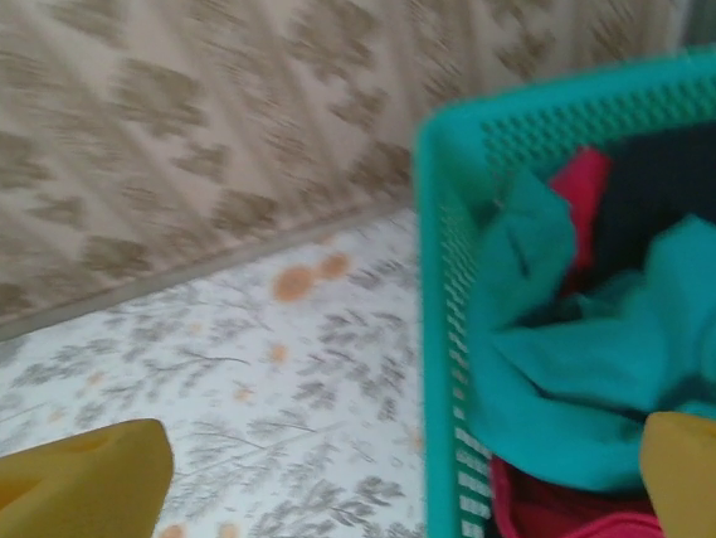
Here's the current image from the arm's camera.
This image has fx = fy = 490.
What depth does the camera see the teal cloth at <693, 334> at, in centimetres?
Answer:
Somewhere near 22.3 centimeters.
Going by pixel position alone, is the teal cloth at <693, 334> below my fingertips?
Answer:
No.
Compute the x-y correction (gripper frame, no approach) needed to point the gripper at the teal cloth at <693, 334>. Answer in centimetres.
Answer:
The alignment correction needed for the teal cloth at <693, 334> in the tool frame is 13.4 centimeters to the right and 5.7 centimeters down.
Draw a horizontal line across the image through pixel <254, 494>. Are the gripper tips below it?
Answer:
No.
